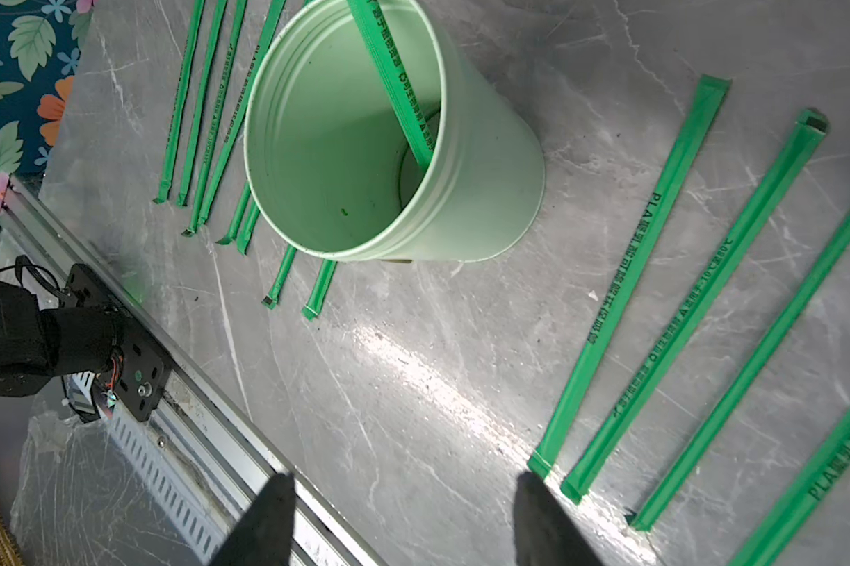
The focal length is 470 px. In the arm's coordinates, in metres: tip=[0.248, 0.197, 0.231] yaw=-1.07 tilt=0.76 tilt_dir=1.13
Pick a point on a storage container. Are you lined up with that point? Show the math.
Storage container: pixel (494, 173)
Going straight down, the gripper lands at: (567, 366)
Gap right in the picture ≈ -0.014 m
Gap up in the picture ≈ 0.092 m
Picture right, in the arm's axes = (cos(yaw), sin(yaw)) = (cos(-1.07), sin(-1.07)) = (0.480, -0.877)
Picture up, in the arm's axes = (-sin(yaw), cos(yaw)) = (0.877, 0.480)
Move = gap right · picture right + gap up · picture up = -0.014 · (0.480, -0.877) + 0.092 · (0.877, 0.480) = (0.074, 0.056) m
New position = tip + move = (0.248, 0.197) + (0.074, 0.056) = (0.322, 0.253) m
Distance to move = √(0.074² + 0.056²) = 0.093 m
Lined up (within 0.02 m)? 0.093 ≥ 0.02, so no
